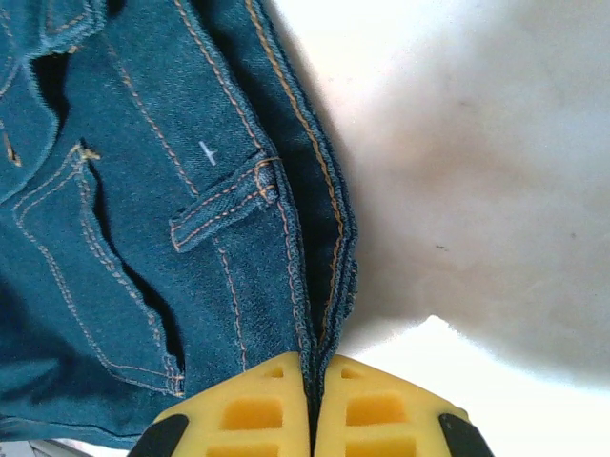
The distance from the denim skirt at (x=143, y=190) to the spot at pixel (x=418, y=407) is 5.0 inches.
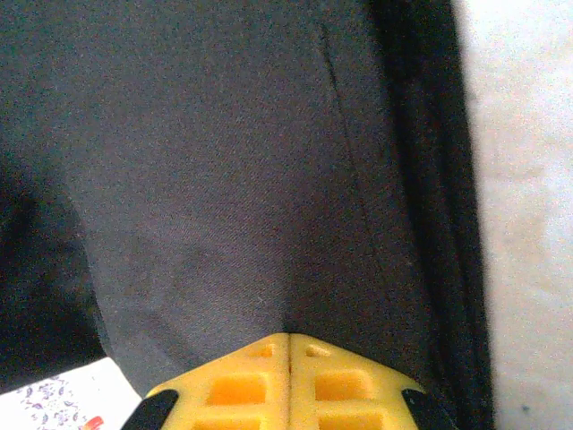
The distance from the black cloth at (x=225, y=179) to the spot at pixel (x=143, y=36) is 2.0 inches.
